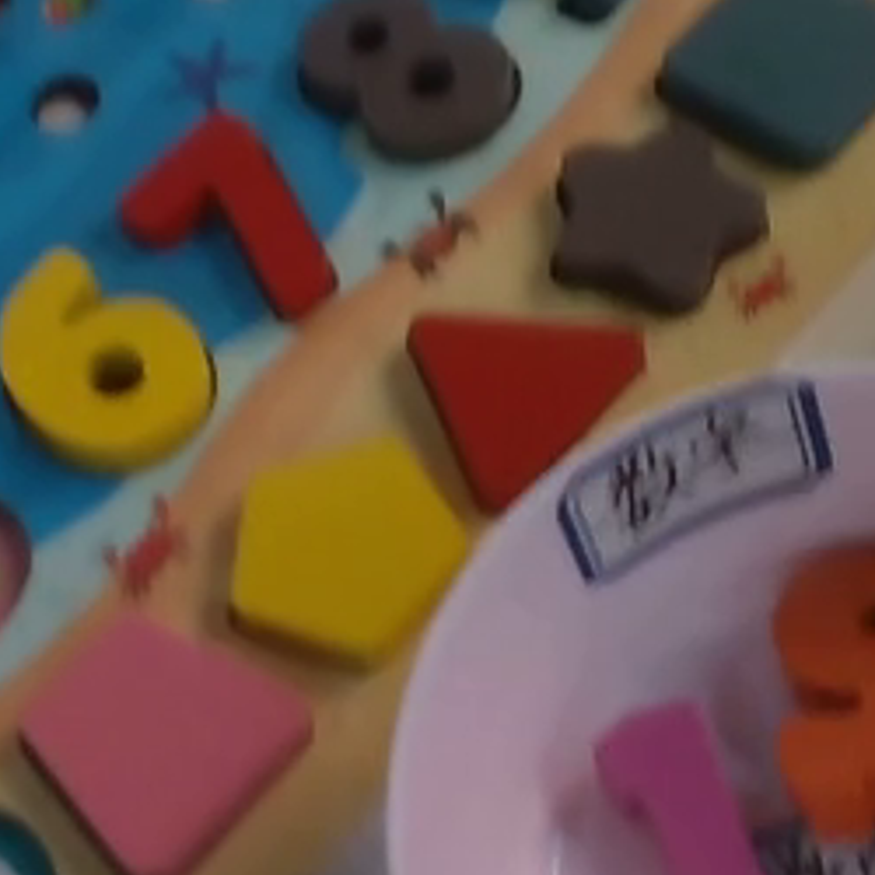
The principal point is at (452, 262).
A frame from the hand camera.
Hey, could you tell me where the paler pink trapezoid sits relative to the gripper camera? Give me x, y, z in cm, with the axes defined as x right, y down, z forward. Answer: [-4.0, 6.6, 29.3]
